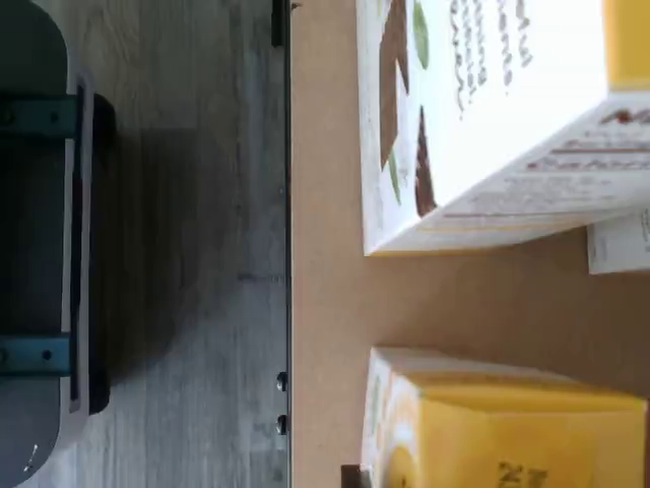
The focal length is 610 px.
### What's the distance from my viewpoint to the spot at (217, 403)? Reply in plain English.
The spot at (217, 403) lies at roughly 94.9 centimeters from the camera.

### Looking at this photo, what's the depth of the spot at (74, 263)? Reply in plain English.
The picture puts the spot at (74, 263) at a depth of 65.6 centimeters.

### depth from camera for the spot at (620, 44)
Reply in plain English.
The spot at (620, 44) has a depth from the camera of 6.8 centimeters.

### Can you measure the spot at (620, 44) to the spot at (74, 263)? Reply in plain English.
The distance from the spot at (620, 44) to the spot at (74, 263) is 66.5 centimeters.

